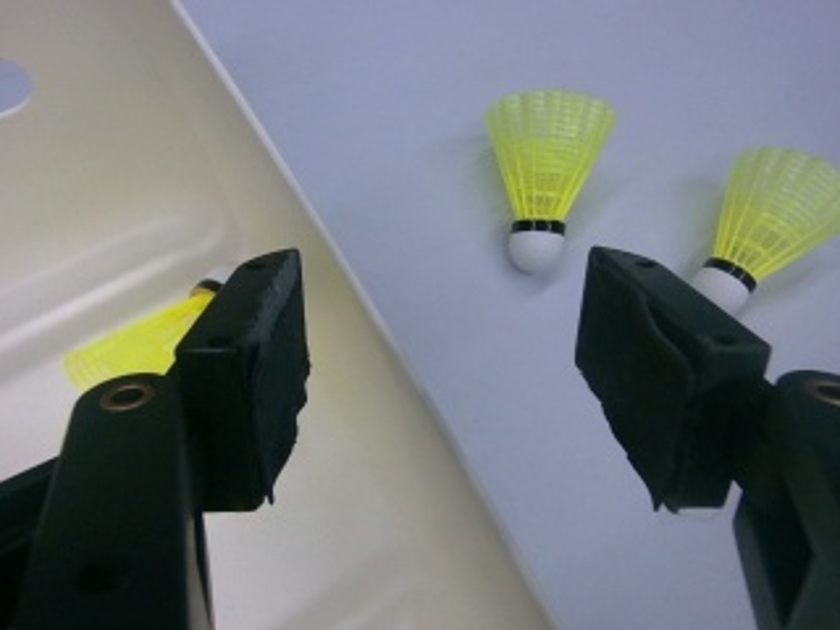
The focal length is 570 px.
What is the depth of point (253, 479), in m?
0.081
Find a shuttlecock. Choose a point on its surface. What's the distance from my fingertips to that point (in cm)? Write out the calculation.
Where the fingertips would meet: pixel (429, 290), depth ≈ 10.8 cm
Shuttlecock: pixel (791, 203), depth ≈ 26.9 cm
Ahead = object depth - fingertip depth = 26.9 - 10.8 = 16.1 cm
Right of the fingertips ≈ 18.0 cm
Down from the fingertips ≈ -4.9 cm
Total distance = √(ahead² + right² + down²) = √(16.1² + 18.0² + (-4.9)²) = 24.6 cm
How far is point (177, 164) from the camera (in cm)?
25.0
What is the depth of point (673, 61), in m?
0.352
